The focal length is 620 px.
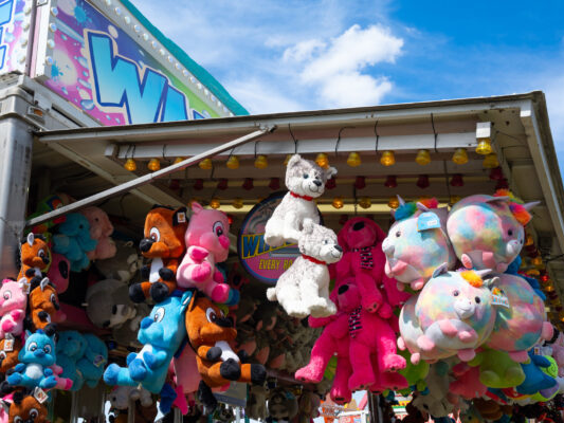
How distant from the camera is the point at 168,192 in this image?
596cm

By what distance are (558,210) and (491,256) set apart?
67.5 inches

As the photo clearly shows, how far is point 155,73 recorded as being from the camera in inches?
296

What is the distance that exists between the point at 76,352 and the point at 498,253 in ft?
13.0

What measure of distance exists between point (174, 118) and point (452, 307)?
16.7ft

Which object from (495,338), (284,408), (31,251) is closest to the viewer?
(495,338)

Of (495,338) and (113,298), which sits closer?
(495,338)

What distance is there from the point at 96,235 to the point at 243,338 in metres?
2.35

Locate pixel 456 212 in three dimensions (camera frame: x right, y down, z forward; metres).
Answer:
(1.16, 0.00, 4.17)

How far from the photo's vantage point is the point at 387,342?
13.9 ft

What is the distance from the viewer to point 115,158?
522cm

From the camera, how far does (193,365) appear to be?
4.52m

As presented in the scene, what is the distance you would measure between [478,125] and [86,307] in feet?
14.1

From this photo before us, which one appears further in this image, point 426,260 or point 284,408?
point 284,408

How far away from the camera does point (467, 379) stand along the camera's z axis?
15.0 feet

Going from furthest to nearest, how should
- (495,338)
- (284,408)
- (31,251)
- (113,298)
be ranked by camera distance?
(284,408) → (113,298) → (31,251) → (495,338)

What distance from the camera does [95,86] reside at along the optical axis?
20.9 ft

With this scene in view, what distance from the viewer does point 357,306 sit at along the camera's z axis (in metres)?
4.49

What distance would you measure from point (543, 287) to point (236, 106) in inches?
220

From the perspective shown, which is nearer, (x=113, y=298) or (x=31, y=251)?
(x=31, y=251)

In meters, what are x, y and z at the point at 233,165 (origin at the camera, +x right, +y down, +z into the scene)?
(-0.38, -0.35, 4.80)

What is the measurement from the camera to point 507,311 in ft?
13.0

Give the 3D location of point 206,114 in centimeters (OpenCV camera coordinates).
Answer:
(-108, -139, 890)
